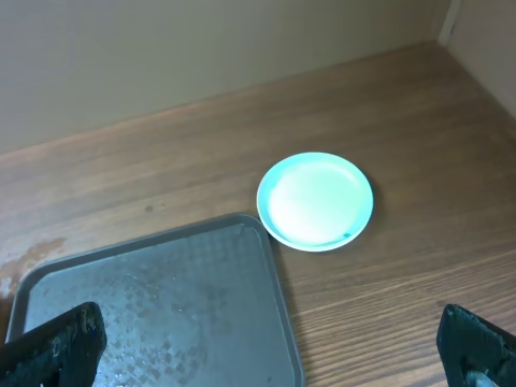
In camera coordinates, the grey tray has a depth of fifty-three centimetres.
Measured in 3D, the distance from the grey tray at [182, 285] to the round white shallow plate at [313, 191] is twenty-six centimetres.
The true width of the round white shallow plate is nineteen centimetres.
